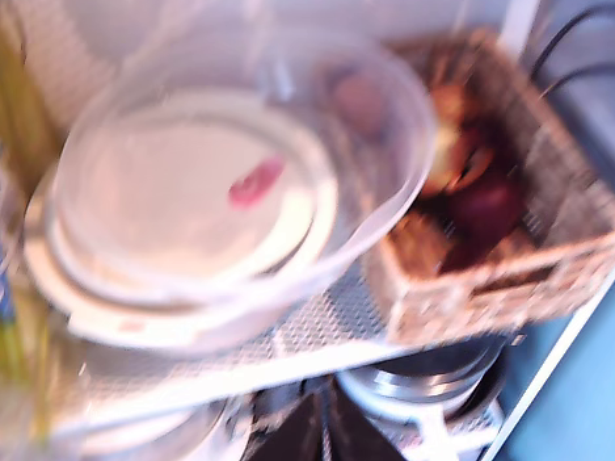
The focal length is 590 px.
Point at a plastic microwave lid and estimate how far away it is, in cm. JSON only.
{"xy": [189, 188], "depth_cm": 48.7}
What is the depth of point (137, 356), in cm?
53.3
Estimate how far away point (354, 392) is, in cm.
74.2
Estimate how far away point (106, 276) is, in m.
0.43
